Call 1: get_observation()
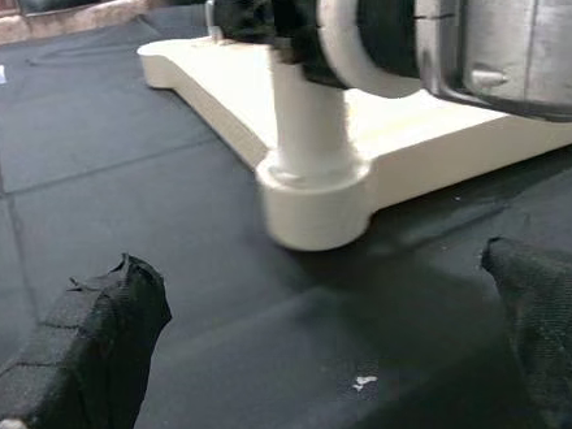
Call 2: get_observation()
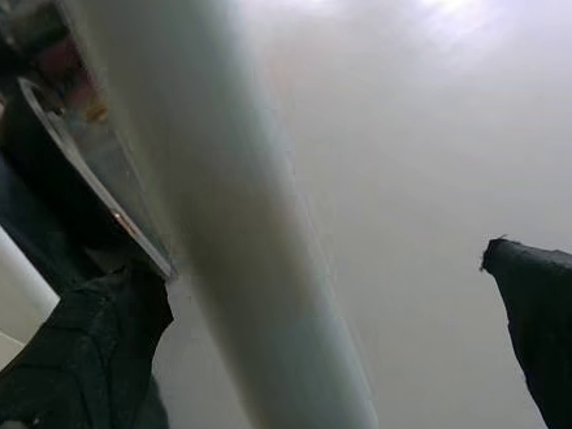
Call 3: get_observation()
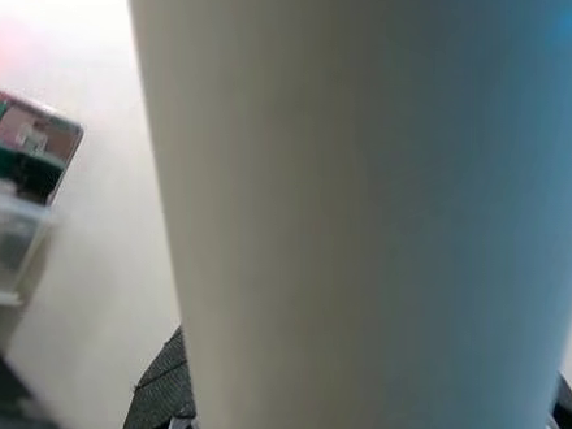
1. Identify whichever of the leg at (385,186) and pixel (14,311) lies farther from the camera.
Pixel (14,311) lies farther out.
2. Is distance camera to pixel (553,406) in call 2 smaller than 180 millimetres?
yes
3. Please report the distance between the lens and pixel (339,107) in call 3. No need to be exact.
It's roughly 38 millimetres from the lens.
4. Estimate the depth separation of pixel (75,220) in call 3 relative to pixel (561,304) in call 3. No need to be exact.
Looks like 750 millimetres.
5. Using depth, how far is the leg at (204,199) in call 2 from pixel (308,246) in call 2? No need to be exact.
About 24 millimetres.
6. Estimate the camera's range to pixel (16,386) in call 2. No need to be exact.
Depth: 66 millimetres.
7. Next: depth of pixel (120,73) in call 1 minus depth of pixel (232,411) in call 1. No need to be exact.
It's 397 millimetres farther away.
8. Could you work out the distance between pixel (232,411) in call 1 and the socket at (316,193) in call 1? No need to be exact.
Around 104 millimetres.
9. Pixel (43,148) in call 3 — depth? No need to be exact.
Its depth is about 813 millimetres.
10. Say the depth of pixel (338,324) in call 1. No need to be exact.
Close to 220 millimetres.
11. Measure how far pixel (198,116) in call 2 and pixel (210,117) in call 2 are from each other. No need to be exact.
roughly 2 millimetres
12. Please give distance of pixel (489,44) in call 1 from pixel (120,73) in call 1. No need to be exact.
approx 511 millimetres
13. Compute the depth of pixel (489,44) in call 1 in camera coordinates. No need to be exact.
Close to 148 millimetres.
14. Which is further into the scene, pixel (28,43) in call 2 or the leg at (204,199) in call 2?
Pixel (28,43) in call 2, I'd say.
